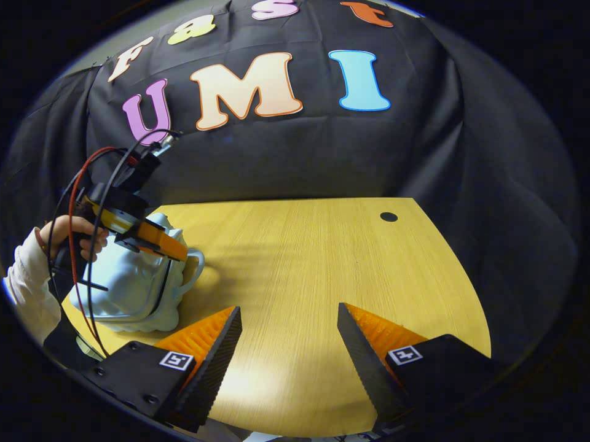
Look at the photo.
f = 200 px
- farther from camera: the surface at (423, 319) or the surface at (324, 272)?
= surface at (324, 272)
- Which is nearest the camera out of the surface at (337, 371) and the surface at (219, 157)?
= surface at (337, 371)
- which one is more distant the surface at (335, 244) or the surface at (263, 282)
= surface at (335, 244)
- distance from camera to the surface at (284, 366) (millimeters)? Digits only.
= 232
